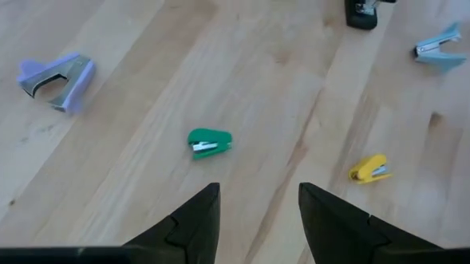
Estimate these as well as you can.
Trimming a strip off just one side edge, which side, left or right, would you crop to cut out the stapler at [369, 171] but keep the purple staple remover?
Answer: Right.
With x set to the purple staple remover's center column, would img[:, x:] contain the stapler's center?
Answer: Yes.
